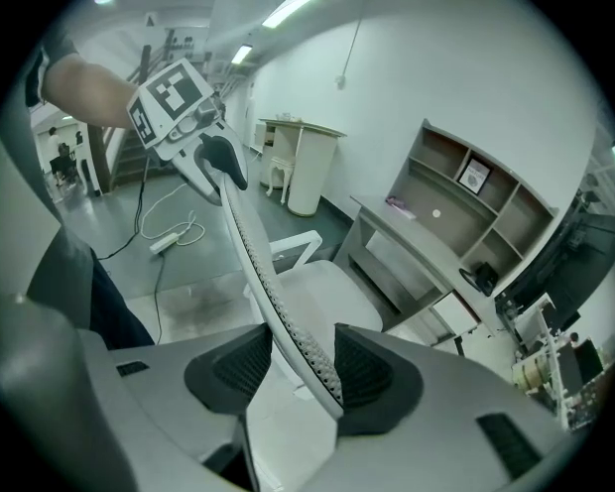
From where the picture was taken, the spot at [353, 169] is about 1.28 m away.
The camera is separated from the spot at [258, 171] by 2.19 m.
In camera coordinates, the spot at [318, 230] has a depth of 1.31 m.
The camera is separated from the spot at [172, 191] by 1.23 m.
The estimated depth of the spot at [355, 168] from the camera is 1.26 m.
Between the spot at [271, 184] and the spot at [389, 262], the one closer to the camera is the spot at [389, 262].
